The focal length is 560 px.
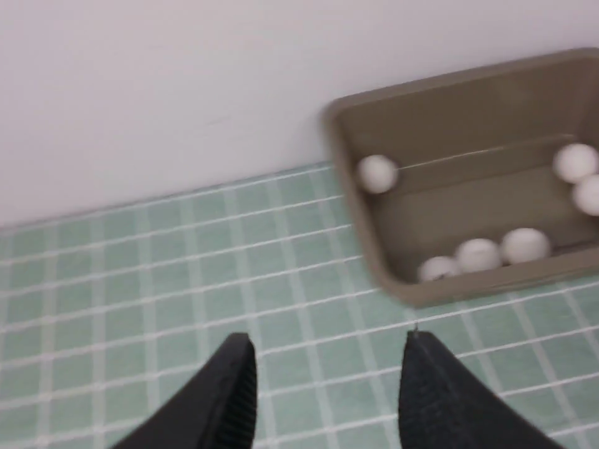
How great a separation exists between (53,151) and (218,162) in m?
0.149

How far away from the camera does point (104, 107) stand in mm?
481

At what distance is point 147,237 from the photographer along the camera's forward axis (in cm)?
56.8

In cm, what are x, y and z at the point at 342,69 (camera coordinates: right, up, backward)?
(3.9, 14.1, -51.3)

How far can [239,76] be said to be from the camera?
489 millimetres

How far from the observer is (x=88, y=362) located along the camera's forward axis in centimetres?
50.5

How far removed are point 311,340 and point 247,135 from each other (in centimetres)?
20.6

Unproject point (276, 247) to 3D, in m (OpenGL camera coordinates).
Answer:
(-0.023, -0.022, -0.544)

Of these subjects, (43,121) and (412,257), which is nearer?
(43,121)

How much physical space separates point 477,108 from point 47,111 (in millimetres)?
389

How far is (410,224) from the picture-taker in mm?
538

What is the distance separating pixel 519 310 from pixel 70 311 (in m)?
0.406

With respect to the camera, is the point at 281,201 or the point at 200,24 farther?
the point at 281,201

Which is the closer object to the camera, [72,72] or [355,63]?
[72,72]

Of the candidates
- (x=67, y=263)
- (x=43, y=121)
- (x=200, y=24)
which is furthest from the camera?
(x=67, y=263)

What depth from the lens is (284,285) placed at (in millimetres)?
521

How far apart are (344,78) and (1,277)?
0.384 meters

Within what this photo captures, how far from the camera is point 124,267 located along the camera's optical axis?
55.1 centimetres

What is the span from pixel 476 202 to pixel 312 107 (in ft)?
0.598

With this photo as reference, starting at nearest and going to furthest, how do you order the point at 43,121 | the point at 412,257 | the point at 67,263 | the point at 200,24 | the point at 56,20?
the point at 56,20 < the point at 200,24 < the point at 43,121 < the point at 412,257 < the point at 67,263

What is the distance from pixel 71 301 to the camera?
1.768 ft

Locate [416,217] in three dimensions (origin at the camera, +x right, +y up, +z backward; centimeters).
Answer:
(11.3, 0.7, -54.1)

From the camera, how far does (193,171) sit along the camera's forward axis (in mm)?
575
